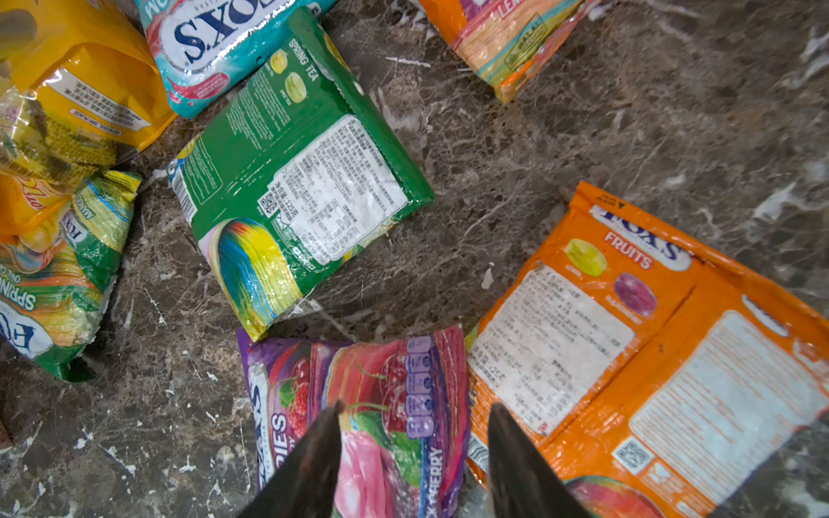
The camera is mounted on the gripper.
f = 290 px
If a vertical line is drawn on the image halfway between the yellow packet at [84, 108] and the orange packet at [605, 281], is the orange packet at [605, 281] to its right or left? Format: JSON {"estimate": "right"}
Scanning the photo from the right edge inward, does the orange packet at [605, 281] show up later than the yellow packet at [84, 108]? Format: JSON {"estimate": "no"}
